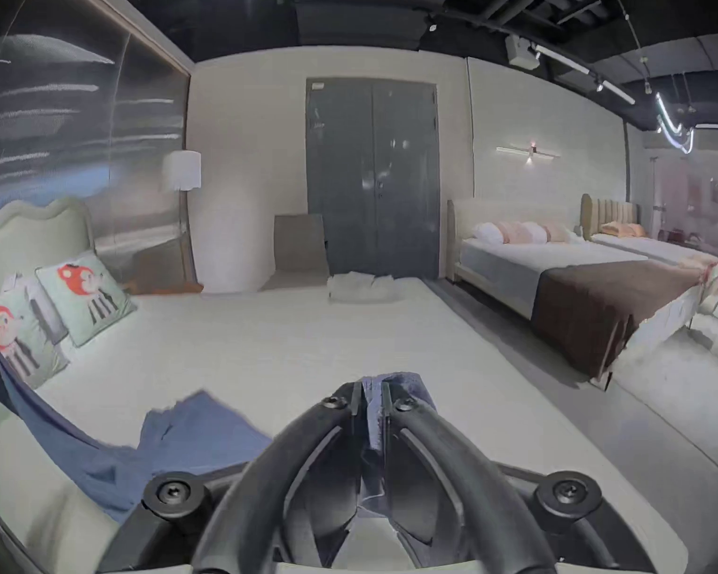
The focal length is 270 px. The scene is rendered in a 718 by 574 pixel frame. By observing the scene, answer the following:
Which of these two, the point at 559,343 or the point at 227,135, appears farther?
the point at 227,135

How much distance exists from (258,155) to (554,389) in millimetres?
3105

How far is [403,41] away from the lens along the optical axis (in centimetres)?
201.5

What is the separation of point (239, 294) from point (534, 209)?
3237mm

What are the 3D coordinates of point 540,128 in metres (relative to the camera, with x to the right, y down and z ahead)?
(2.367, -2.067, 2.545)

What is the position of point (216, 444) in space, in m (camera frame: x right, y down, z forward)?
(-0.267, 0.295, 0.401)

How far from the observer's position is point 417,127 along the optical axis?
8.210 ft

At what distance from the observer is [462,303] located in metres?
2.309

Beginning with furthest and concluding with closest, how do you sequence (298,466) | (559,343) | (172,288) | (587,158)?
(587,158) > (172,288) > (559,343) > (298,466)

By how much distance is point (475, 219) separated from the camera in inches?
103.74

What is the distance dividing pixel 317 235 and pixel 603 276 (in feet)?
6.475

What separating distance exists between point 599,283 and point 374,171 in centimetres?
228.5

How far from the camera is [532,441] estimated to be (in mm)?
366

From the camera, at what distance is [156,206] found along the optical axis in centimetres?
191.1

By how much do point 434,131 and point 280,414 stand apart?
2986mm

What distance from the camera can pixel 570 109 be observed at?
245.5 cm

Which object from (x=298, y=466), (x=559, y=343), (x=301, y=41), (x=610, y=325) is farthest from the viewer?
(x=301, y=41)

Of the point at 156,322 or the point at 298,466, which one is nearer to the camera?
the point at 298,466

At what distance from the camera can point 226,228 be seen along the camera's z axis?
259.9cm

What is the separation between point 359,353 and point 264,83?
9.613 feet

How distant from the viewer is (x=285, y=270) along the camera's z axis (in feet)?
6.204

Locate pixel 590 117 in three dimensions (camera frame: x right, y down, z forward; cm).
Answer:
(356.5, -260.2, 248.9)

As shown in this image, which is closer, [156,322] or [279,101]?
[156,322]
